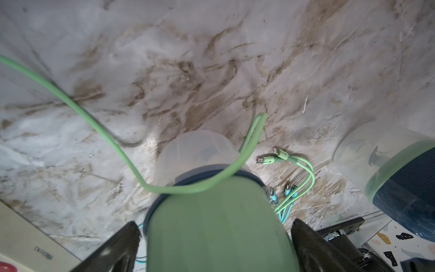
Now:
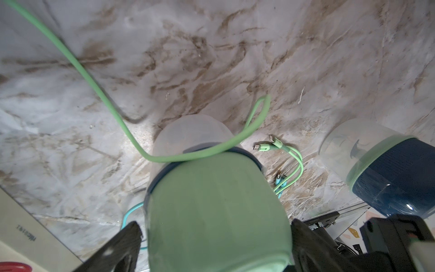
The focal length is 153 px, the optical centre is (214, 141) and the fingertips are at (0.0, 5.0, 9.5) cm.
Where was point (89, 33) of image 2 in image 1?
[77, 73]
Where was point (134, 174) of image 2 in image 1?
[137, 195]
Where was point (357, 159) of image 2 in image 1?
[377, 168]
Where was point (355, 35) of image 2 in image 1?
[364, 34]
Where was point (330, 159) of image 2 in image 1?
[346, 167]
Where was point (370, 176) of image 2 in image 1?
[392, 190]
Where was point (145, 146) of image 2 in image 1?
[143, 169]
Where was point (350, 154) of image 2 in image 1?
[369, 161]
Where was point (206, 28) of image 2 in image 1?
[192, 52]
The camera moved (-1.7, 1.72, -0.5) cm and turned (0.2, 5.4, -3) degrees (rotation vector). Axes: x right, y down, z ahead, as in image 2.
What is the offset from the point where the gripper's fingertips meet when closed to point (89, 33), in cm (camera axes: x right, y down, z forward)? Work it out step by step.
In image 1: (77, 73)
Lens distortion: small
With the camera's turn undone = (77, 73) rotated by (-0.2, -5.4, 3) degrees = (53, 59)
Disparity in x = 53 - 89 = -36 px
Pixels from centre = 53 - 214 = -161 px
Depth = (focal length × move right - pixels from centre × move ahead) / disparity = (153 × (-1.7) - (-161) × (-0.5)) / (-36) = (-260.1 - 80.5) / (-36) = -340.6 / (-36) = 9.5 cm
Right of the camera ≈ -7.7 cm
Down from the camera ≈ -6.3 cm
Offset = (right, down, depth) - fingertips = (-7.7, -6.3, 9.5) - (0.0, 5.0, 9.5) = (-7.7, -11.3, 0.0) cm
Would closing now pinch that exact spot? no
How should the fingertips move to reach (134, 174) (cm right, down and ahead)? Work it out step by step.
In image 1: (137, 195)
Lens distortion: small, but non-square pixels can throw off triangulation
Depth ≈ 16.0 cm
Right of the camera ≈ -8.4 cm
Down from the camera ≈ 3.3 cm
Offset = (right, down, depth) - fingertips = (-8.4, 3.3, 16.0) - (0.0, 5.0, 9.5) = (-8.4, -1.7, 6.5) cm
Would closing now pinch that exact spot? no
